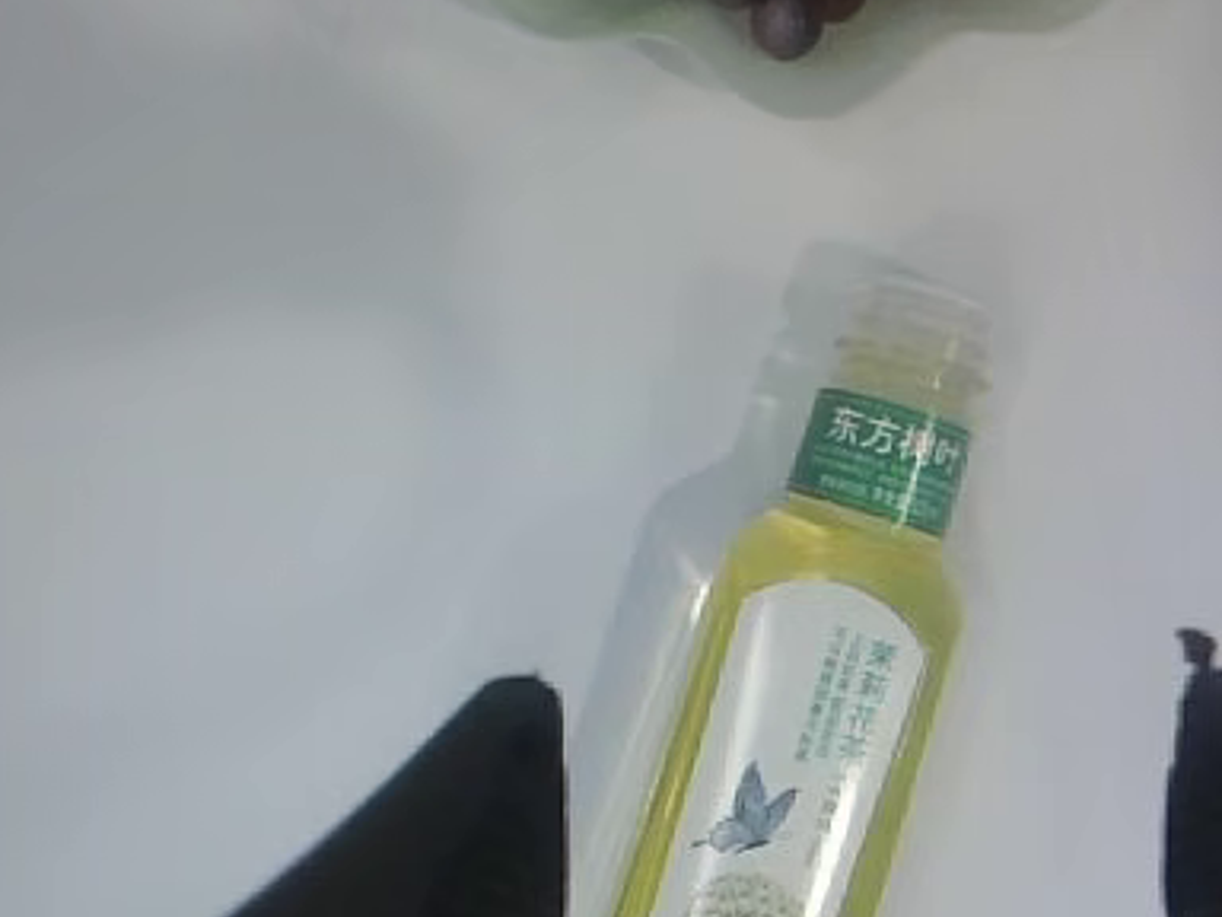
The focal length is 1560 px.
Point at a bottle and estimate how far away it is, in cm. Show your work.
Position in the image: (781, 886)
Edges: (689, 685), (921, 755)
Apparent span = sqrt((921 - 689)^2 + (755 - 685)^2) = 242 px
True span: about 5.6 cm
Distance from the camera = focal length * true span / apparent span = 1560 * 5.6 / 242 = 36.1 cm
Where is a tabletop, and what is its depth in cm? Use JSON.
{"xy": [112, 367], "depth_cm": 41.0}
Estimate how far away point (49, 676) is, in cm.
40.1
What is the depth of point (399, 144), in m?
0.420
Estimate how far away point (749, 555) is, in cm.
36.6
